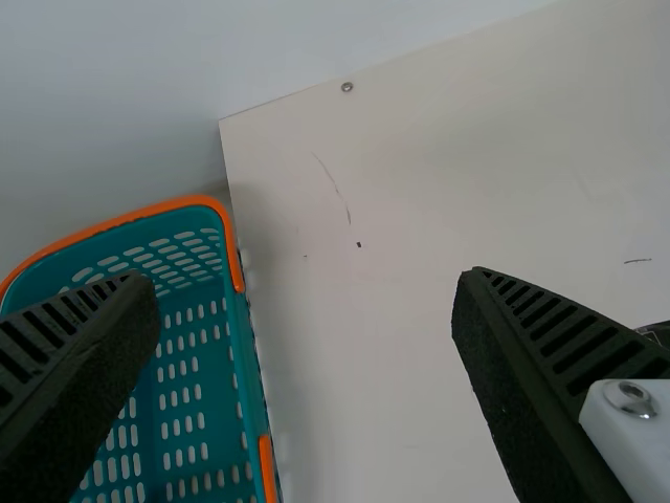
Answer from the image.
The spot at x=142, y=45 sits 40.7 centimeters from the camera.
Comparing how far the spot at x=494, y=482 and the spot at x=576, y=149 are from the camera, the farther is the spot at x=576, y=149.
The Euclidean distance from the spot at x=494, y=482 to the spot at x=570, y=380 measures 31.5 centimeters.
From the lens, the spot at x=570, y=380 is about 7.3 centimeters away.
The camera is separated from the spot at x=251, y=297 by 42.5 centimeters.
Between the spot at x=253, y=430 and the spot at x=147, y=434, the lens is nearest to the spot at x=253, y=430.
